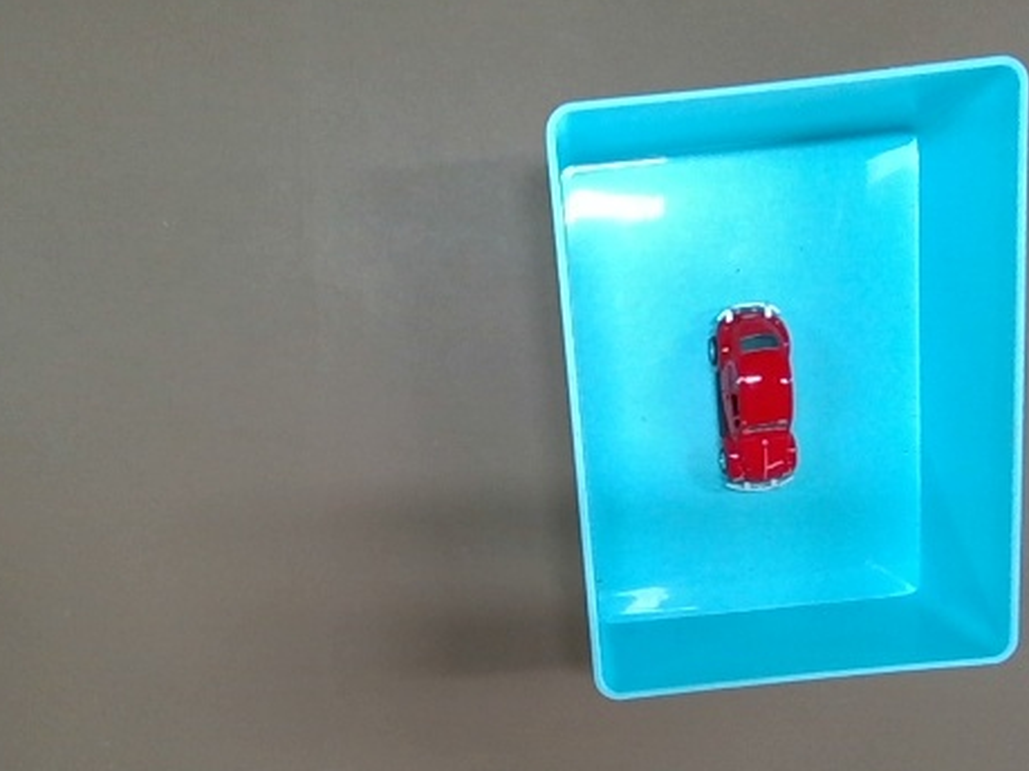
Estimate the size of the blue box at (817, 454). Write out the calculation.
Real span ≈ 32.3 cm
Endpoints: (784, 83), (837, 672)
Apparent span = √((837 − 784)² + (672 − 83)²) = 591 px
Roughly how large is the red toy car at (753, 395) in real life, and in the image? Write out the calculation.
Real span ≈ 11.2 cm
Endpoints: (745, 306), (763, 487)
Apparent span = √((763 − 745)² + (487 − 306)²) = 182 px
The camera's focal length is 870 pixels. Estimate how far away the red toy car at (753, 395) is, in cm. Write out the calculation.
Depth = focal length × real span / apparent span = 870 × 11.2 / 182 = 53.5 cm
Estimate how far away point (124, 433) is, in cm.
56.7
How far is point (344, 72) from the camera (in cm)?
52.1
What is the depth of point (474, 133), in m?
0.527
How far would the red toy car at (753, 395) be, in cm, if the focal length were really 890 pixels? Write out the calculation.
Depth = focal length × real span / apparent span = 890 × 11.2 / 182 = 54.8 cm
